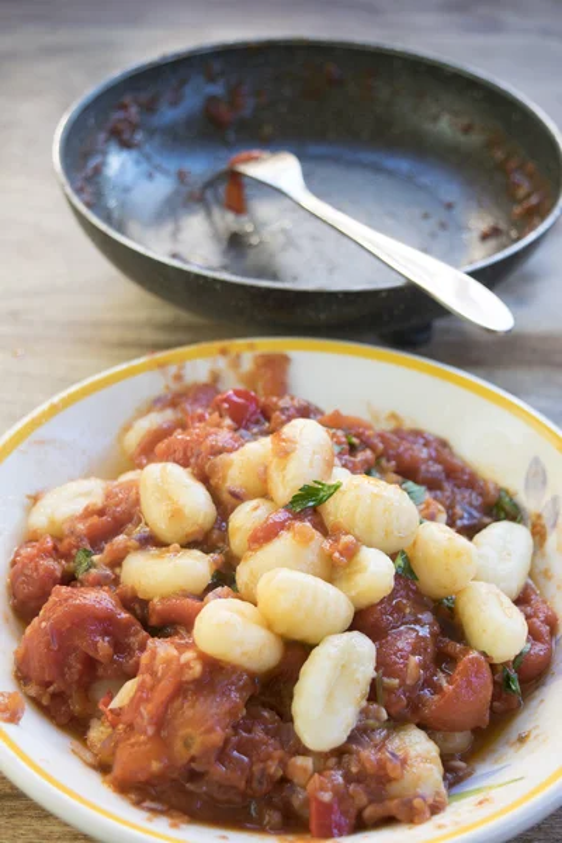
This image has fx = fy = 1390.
Q: How much does the gnocchi dumpling at (x=333, y=690) measure along its longest side?
A: About 3.4 centimeters.
Q: How far into the scene is the gnocchi dumpling at (x=333, y=690), counting from the camera?
A: About 38.0 centimeters.
Q: I'm wondering whether the gnocchi dumpling at (x=333, y=690) is less wide than 3 centimeters.
A: Yep.
